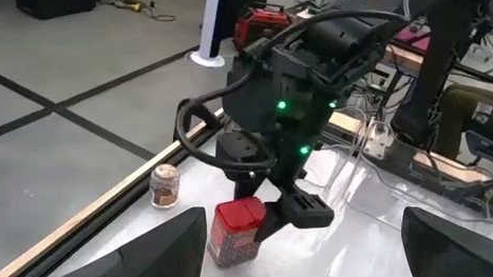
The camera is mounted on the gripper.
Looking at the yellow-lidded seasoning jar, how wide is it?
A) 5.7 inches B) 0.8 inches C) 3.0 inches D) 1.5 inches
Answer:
D
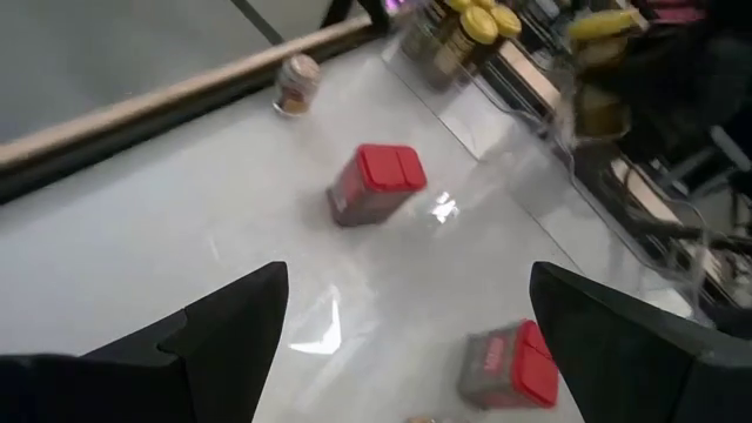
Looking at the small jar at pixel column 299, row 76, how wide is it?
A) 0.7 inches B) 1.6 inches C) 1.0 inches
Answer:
B
